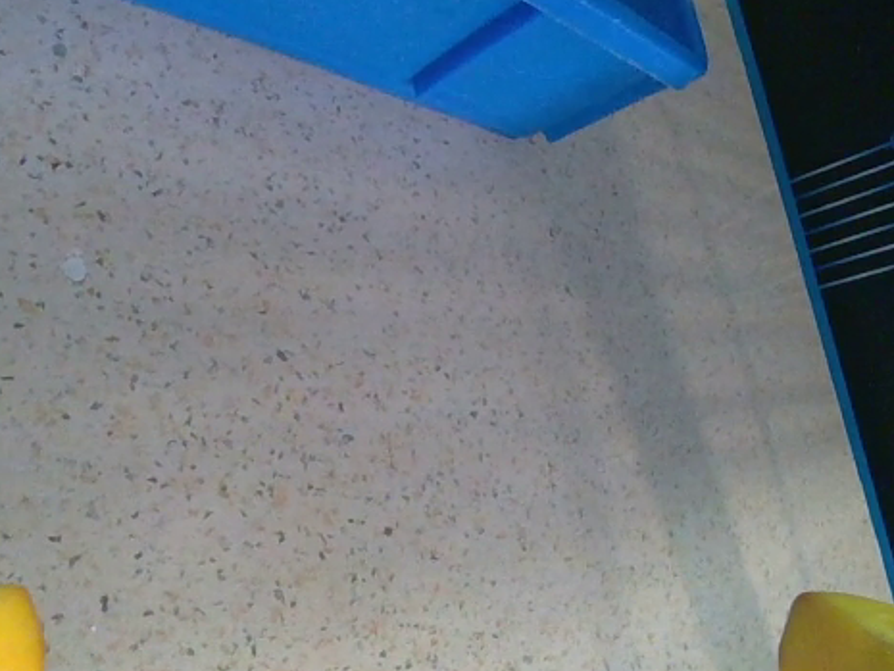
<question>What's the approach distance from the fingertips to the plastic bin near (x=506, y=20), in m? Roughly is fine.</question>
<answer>0.24 metres</answer>
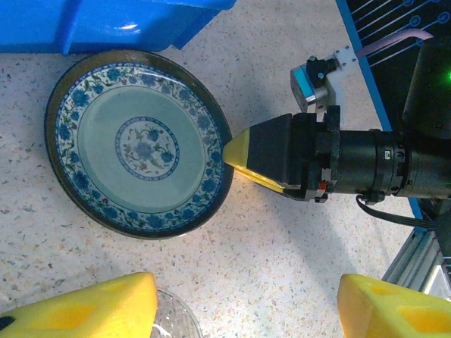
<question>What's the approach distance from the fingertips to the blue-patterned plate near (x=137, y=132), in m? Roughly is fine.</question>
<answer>0.16 metres</answer>
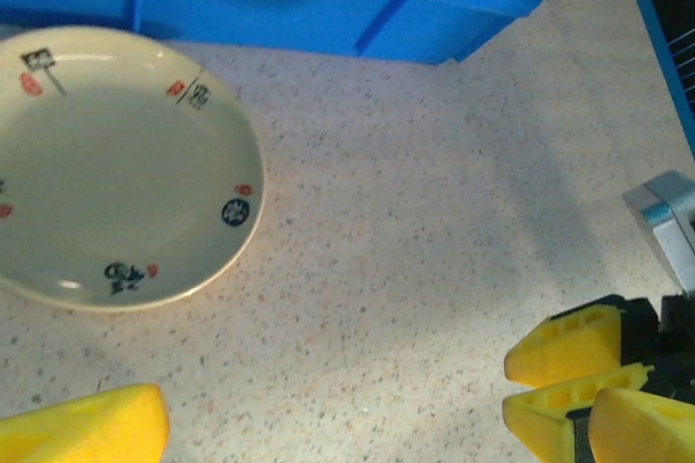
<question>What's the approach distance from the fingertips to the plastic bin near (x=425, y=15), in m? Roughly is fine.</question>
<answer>0.27 metres</answer>
